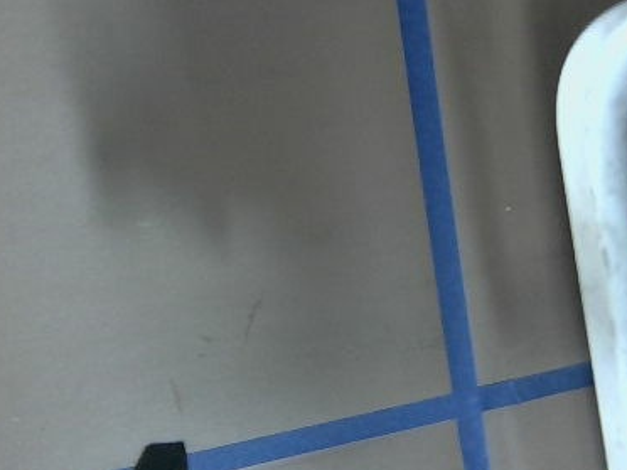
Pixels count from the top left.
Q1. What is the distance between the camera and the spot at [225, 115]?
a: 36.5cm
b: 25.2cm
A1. b: 25.2cm

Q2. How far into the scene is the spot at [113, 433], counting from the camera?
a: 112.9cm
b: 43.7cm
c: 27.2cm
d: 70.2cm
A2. c: 27.2cm

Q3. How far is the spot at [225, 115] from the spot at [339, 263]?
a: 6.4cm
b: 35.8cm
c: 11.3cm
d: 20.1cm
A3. a: 6.4cm

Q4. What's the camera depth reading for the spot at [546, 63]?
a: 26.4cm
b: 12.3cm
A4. a: 26.4cm

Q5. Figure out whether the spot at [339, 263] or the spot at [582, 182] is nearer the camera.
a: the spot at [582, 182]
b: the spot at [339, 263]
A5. a: the spot at [582, 182]

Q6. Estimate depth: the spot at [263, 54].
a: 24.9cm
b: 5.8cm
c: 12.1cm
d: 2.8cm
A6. a: 24.9cm

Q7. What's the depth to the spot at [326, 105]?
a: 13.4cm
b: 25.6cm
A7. b: 25.6cm

